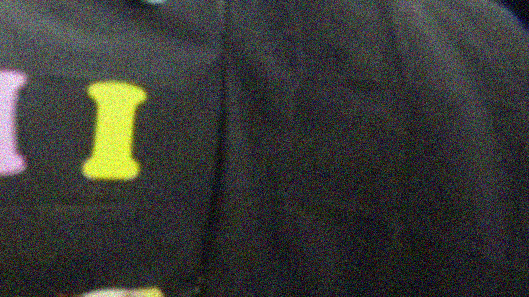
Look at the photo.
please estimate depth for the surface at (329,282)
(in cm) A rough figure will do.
79
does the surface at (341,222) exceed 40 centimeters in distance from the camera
Yes
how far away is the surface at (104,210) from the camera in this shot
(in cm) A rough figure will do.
79
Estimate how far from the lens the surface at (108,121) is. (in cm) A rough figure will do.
81
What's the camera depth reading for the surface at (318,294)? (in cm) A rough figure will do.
79
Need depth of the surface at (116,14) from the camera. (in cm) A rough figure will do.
87
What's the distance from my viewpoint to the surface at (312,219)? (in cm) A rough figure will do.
86
